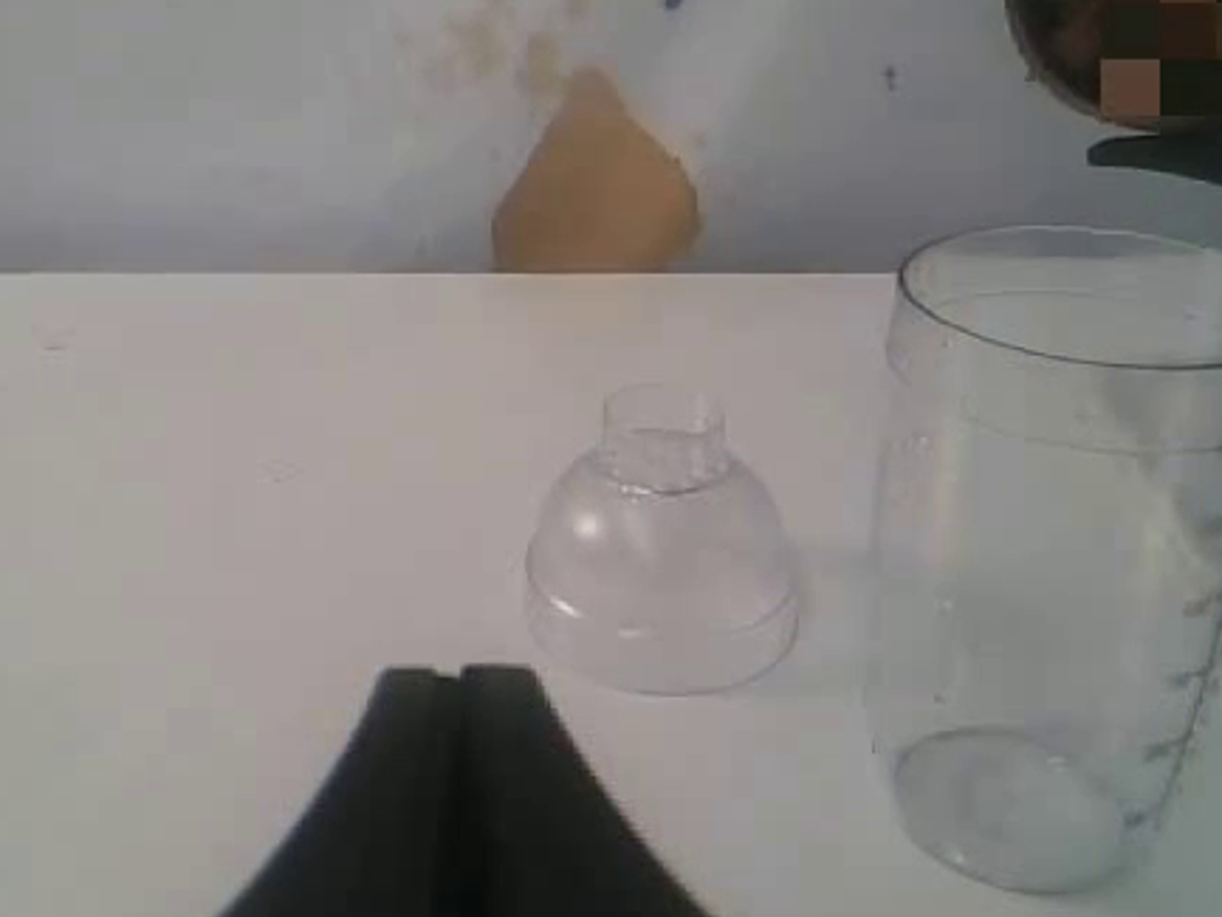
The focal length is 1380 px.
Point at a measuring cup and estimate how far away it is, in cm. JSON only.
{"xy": [1093, 407], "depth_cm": 23.8}
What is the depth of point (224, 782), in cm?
32.9
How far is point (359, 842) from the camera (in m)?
0.086
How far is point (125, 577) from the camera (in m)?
0.408
